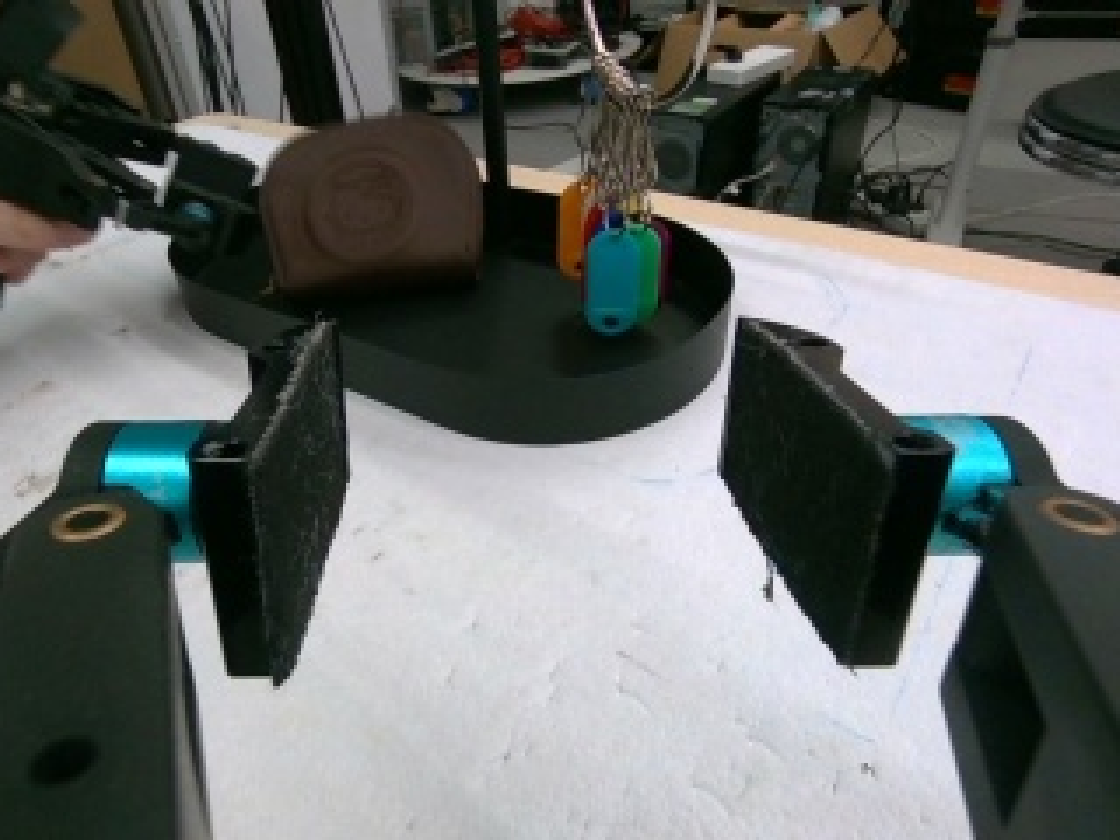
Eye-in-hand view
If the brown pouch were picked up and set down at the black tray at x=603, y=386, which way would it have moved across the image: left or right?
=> right
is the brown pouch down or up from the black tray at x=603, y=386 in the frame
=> up
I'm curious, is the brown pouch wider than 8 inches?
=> No.
